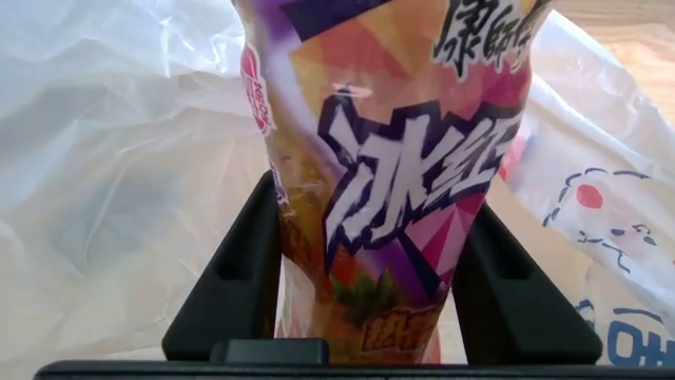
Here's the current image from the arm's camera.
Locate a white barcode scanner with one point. no white barcode scanner in this image
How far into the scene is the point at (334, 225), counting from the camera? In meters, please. 0.073
